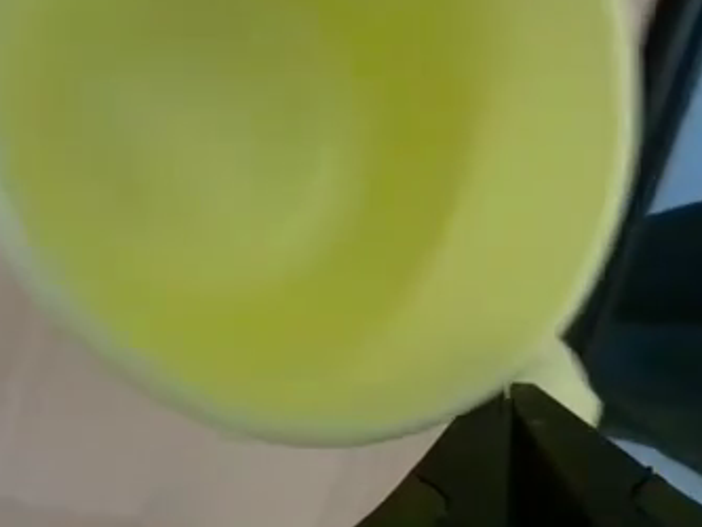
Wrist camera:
Measured from the camera, point (180, 220) is 5in away.
Measured from the camera, point (456, 289) is 4in away.
Measured from the camera, point (357, 146) is 5in away.
Measured from the camera, point (224, 125) is 5in away.
Measured from the camera, point (601, 51) is 4in away.
Measured from the camera, point (471, 424) is 3in away.
